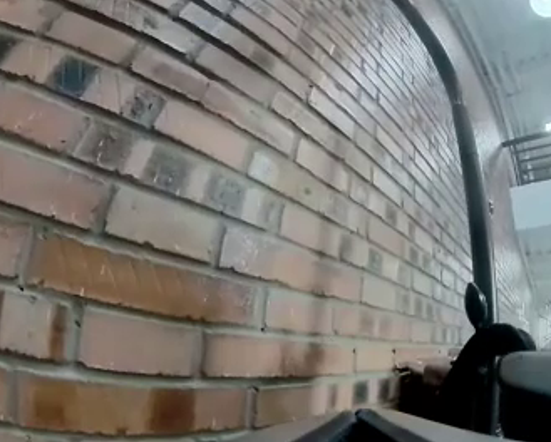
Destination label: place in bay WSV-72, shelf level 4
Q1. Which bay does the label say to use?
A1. WSV-72

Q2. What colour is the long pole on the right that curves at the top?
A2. Black

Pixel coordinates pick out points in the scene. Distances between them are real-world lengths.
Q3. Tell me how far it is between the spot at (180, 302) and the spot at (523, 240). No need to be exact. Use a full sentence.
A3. Measured point to point, the spot at (180, 302) and the spot at (523, 240) are 443 centimetres apart.

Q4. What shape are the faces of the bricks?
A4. Rectangular

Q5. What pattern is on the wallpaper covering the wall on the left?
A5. No wallpaper; it's bare brick

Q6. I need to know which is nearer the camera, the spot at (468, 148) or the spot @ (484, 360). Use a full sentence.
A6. When the spot at (468, 148) and the spot @ (484, 360) are compared by distance to the camera, the closer is the spot @ (484, 360).

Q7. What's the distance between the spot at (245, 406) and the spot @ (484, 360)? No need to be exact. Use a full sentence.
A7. The direct distance between the spot at (245, 406) and the spot @ (484, 360) works out to 27 centimetres.

